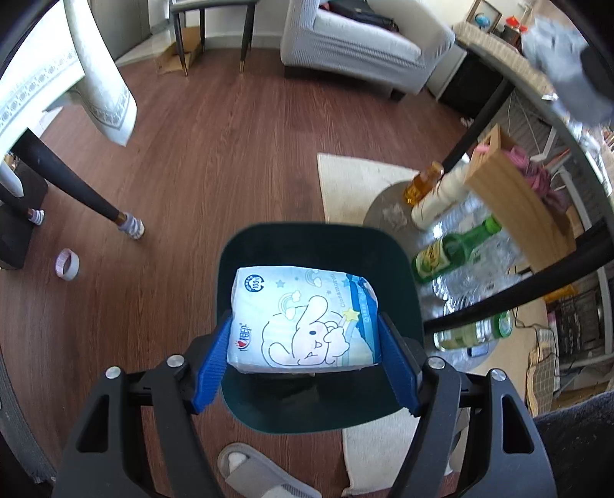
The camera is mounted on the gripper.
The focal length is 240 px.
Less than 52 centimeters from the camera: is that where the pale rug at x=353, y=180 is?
no

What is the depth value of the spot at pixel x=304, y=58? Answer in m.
0.741 meters

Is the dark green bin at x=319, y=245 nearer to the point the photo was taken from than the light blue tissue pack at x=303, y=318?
no

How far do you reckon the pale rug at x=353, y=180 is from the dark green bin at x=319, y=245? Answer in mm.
447 millimeters

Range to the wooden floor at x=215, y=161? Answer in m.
0.624 meters

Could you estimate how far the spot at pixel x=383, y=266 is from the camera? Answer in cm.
30.8 centimeters

